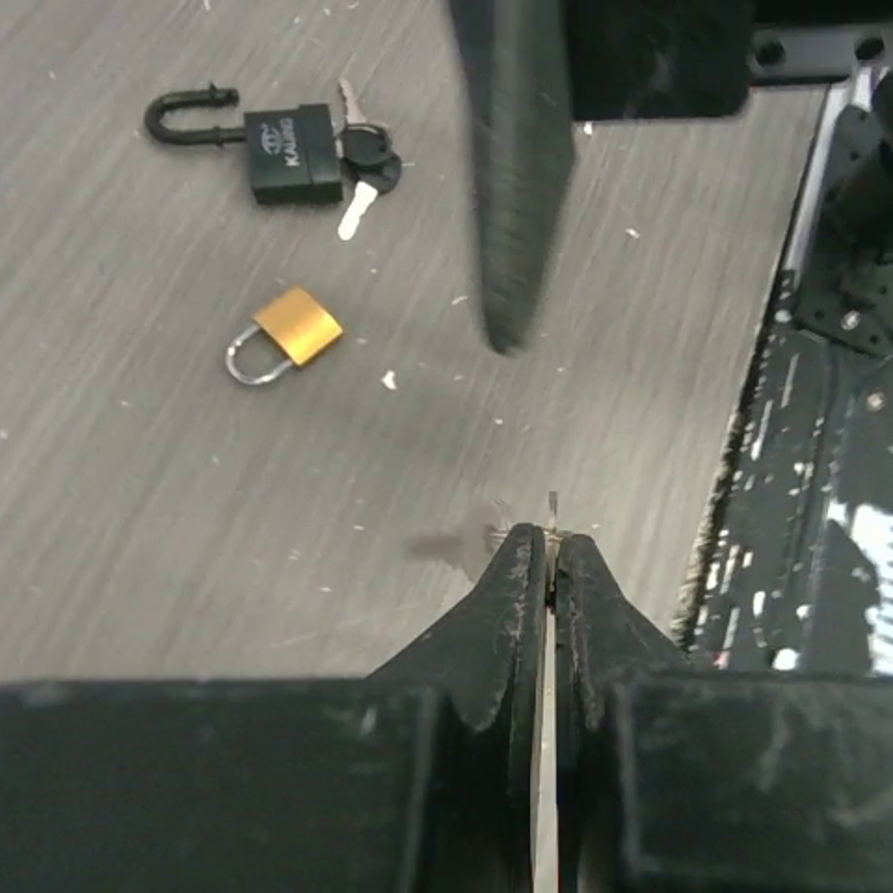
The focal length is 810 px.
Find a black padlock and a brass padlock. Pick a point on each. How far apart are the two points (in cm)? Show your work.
Black padlock: at (291, 138), depth ≈ 44.4 cm
Brass padlock: at (296, 320), depth ≈ 42.1 cm
Gap across the image ≈ 10.6 cm
Depth gap = 44.4 − 42.1 = 2.3 cm
Straight-line distance = √(gap across the image² + depth gap²) = √(10.6² + 2.3²) = 10.8 cm
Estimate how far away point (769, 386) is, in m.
0.493
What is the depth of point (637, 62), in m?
0.167
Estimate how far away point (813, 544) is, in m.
0.464
